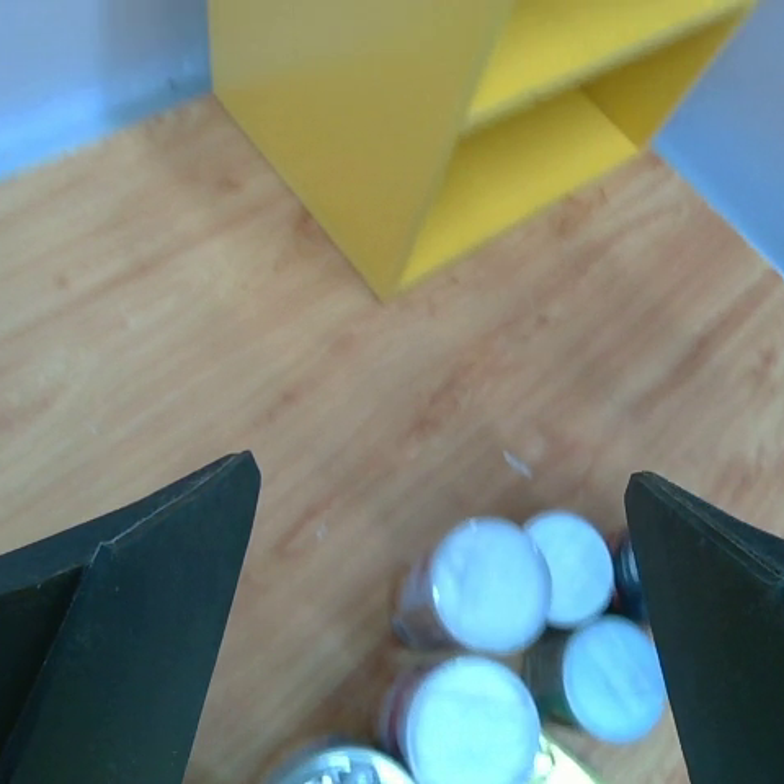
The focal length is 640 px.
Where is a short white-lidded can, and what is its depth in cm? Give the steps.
Pixel: (474, 595)
Edge pixels: (468, 647), (479, 518)
Span in the image = sqrt((479 - 468)^2 + (647 - 518)^2) = 129 px
Physical span: about 6.4 cm
Distance from the camera = focal length * physical span / span in the image = 640 * 6.4 / 129 = 31.8 cm
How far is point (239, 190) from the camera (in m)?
0.515
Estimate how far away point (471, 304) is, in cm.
53.4
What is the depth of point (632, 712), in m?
0.370
